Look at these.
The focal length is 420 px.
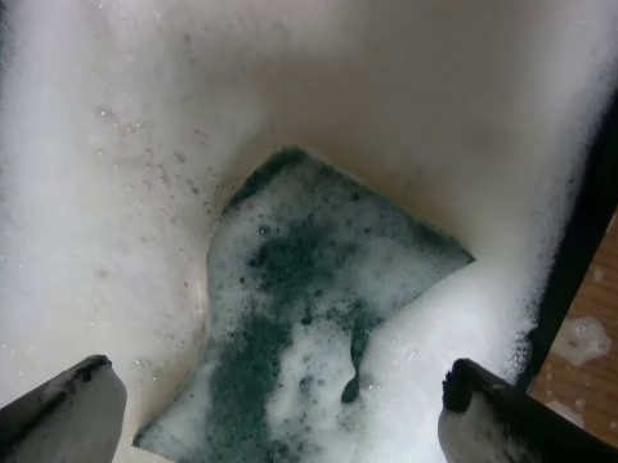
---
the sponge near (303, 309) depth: 14.2cm.
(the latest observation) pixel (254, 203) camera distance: 13.6cm.
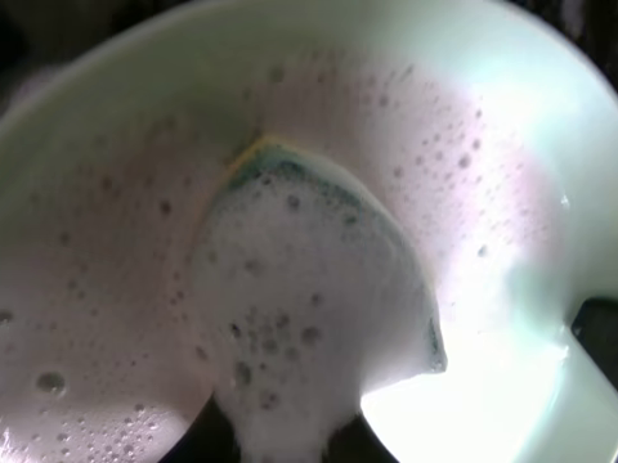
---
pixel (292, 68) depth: 8.5cm.
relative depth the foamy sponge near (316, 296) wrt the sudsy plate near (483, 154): -2.7cm.
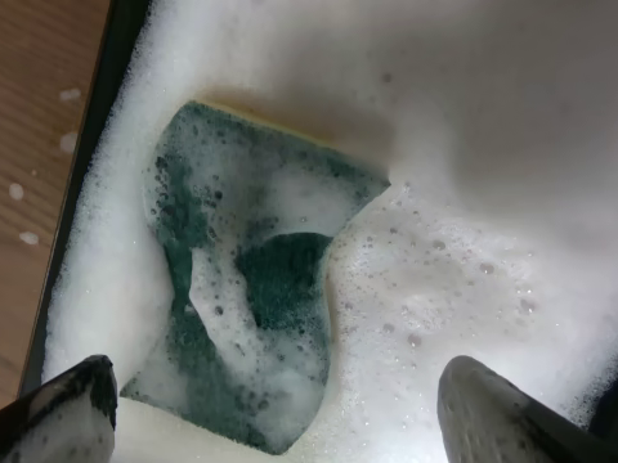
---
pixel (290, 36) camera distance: 14.4cm.
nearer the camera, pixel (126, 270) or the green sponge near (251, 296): The green sponge near (251, 296).
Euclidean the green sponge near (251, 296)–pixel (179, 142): 5.5cm.
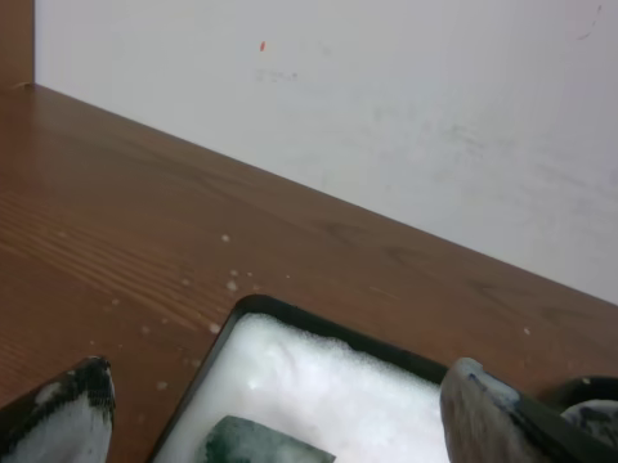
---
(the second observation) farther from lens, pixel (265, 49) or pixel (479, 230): Pixel (479, 230).
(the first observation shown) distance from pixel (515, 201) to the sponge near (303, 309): 8.9cm.
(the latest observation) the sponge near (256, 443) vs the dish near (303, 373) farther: The dish.
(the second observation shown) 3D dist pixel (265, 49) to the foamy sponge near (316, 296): 5.0cm.
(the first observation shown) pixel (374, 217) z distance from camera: 14.1cm.
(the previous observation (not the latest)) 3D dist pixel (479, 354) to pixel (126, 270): 15.0cm.
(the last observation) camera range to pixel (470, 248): 61.3cm.
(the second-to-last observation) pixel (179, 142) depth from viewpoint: 12.6cm.
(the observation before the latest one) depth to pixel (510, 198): 15.0cm.
